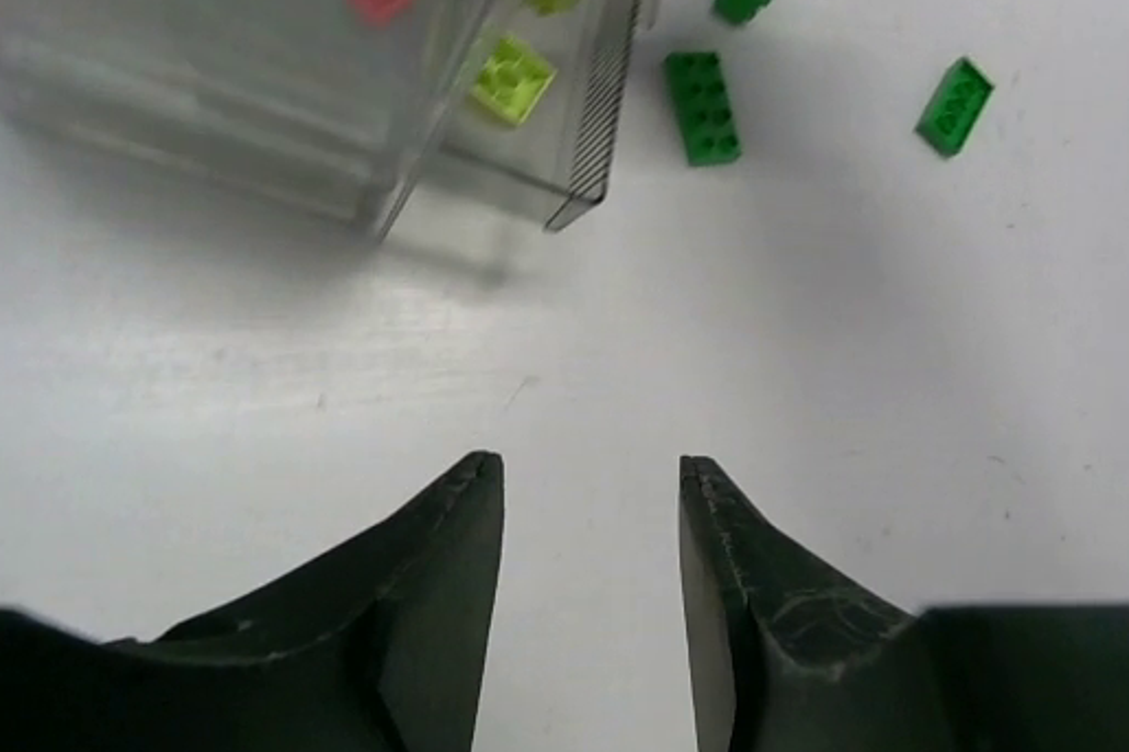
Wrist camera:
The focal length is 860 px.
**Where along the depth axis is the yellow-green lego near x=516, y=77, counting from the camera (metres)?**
It's 0.371 metres away.

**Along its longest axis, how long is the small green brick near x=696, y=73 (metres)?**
Maybe 0.067 metres.

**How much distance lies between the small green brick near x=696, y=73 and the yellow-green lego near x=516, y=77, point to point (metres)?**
Roughly 0.155 metres in a straight line.

